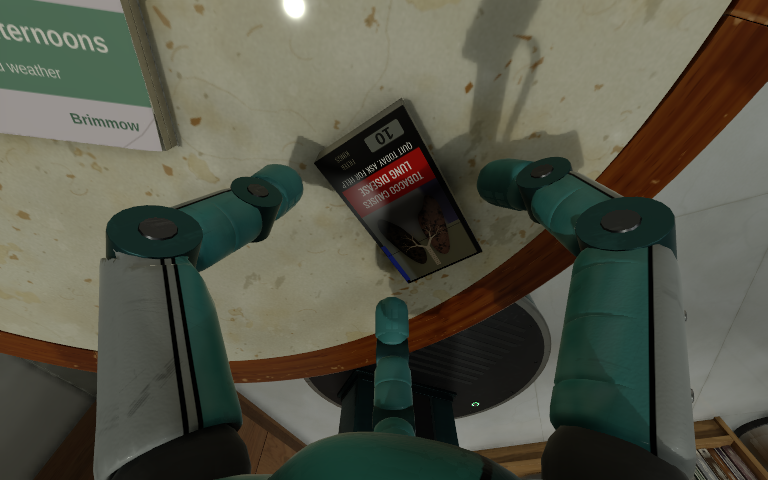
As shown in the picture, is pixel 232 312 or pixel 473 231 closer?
pixel 473 231

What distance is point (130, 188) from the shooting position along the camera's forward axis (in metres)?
0.16

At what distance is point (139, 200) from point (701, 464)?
2.01 m

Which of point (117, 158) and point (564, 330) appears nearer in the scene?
point (564, 330)

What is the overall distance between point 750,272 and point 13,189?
4.421ft

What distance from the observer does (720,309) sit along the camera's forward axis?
0.88 m

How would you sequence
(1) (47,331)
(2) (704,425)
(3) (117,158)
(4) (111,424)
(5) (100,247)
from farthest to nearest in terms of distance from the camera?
1. (2) (704,425)
2. (1) (47,331)
3. (5) (100,247)
4. (3) (117,158)
5. (4) (111,424)

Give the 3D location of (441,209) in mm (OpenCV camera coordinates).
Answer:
(28, -15, 145)

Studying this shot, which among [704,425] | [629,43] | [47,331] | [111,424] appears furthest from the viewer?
[704,425]

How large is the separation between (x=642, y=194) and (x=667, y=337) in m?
0.14

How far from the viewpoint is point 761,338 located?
3.139 ft

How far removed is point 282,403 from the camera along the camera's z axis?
4.044 feet

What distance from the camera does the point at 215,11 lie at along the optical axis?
0.370 ft

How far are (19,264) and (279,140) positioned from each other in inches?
7.82

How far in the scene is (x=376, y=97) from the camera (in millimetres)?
130

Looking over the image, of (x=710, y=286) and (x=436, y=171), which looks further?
(x=710, y=286)

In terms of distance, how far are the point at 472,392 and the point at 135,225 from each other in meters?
0.76

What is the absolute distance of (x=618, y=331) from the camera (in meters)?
0.05

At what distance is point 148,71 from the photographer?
120 mm

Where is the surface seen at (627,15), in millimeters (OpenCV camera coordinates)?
(93, -86, 113)

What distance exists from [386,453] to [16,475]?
1.49m

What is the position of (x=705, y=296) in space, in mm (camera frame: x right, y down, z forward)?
(923, 162, 847)

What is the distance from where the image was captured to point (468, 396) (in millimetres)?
699
